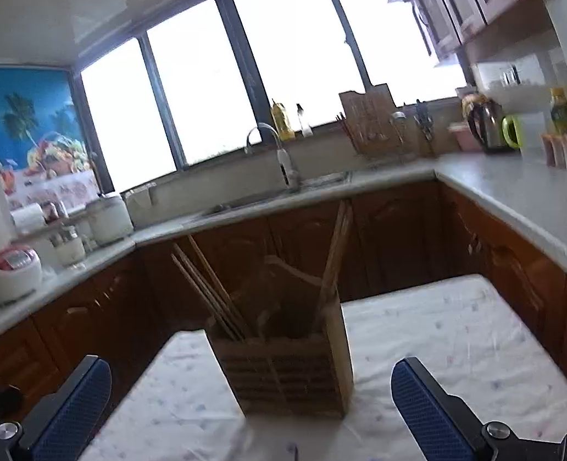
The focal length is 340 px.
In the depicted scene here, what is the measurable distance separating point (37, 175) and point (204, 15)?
1.520 meters

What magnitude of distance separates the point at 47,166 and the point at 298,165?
1.632 m

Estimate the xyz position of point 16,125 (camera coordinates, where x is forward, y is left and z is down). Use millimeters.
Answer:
(1580, 1660, -725)

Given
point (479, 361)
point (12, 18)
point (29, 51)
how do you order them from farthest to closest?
point (29, 51) → point (12, 18) → point (479, 361)

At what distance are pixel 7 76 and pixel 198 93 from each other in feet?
4.444

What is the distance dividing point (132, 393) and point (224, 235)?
101.4cm

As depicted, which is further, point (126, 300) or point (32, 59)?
point (32, 59)

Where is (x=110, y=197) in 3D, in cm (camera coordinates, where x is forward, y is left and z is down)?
(183.1, 102.2, -21.6)

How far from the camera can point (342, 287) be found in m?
1.442

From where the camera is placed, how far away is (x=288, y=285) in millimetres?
394

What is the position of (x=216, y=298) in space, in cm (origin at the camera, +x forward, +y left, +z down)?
(41.1, 8.3, 8.4)

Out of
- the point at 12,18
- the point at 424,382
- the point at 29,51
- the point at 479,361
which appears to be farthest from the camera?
the point at 29,51

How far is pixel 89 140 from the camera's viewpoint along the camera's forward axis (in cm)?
222.7

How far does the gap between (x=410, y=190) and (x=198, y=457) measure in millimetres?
1193

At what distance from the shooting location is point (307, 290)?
386mm

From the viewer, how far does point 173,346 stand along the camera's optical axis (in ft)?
2.073

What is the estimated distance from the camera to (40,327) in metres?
0.965

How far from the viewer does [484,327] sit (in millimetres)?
417

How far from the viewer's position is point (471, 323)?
0.436 metres

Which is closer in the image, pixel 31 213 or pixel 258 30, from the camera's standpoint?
pixel 31 213

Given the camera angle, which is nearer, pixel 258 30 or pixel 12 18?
pixel 12 18

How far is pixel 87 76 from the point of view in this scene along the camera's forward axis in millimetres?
2150

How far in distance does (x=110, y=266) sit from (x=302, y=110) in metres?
1.306
